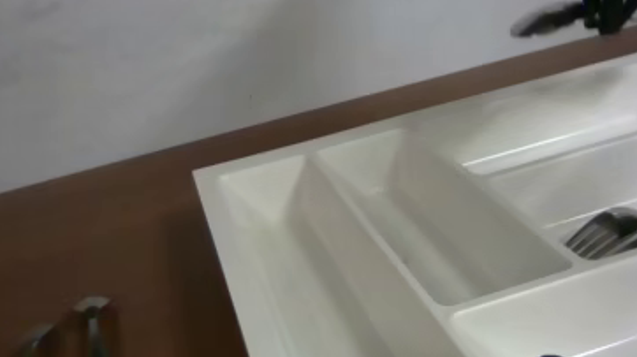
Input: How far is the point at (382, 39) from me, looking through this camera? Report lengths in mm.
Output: around 652 mm
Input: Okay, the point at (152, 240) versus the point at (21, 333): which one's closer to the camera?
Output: the point at (21, 333)
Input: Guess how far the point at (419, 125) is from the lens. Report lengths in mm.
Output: around 468 mm
